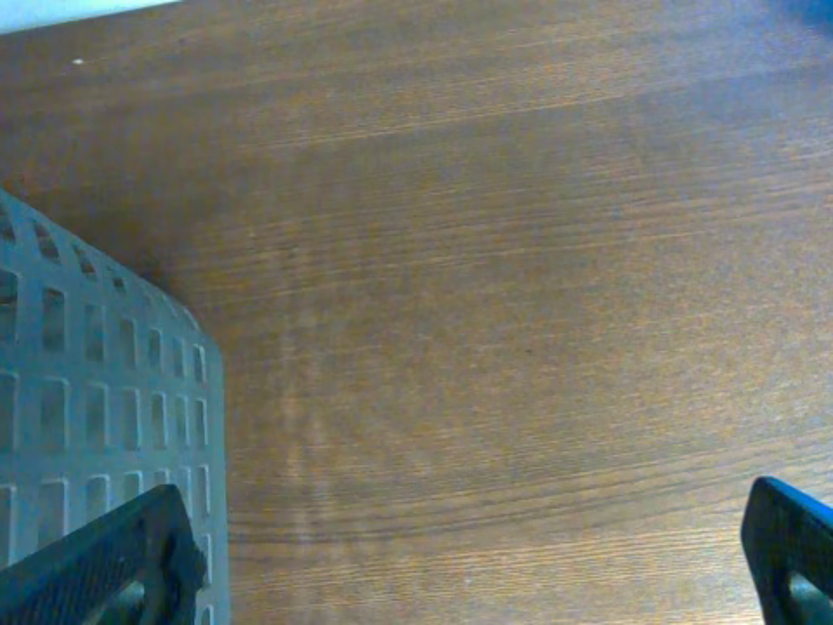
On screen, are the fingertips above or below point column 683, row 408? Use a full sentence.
The fingertips appear below point column 683, row 408 in the camera image.
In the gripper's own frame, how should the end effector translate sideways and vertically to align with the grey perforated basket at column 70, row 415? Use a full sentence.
The sideways and vertical offset from the gripper's axis to the grey perforated basket at column 70, row 415 is 152 millimetres to the left and 56 millimetres down.
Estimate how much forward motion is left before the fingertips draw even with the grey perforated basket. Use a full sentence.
The gripper's remaining advance to be level with the grey perforated basket is 103 millimetres.
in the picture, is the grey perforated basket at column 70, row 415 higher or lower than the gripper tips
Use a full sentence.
The grey perforated basket at column 70, row 415 is higher in the picture.
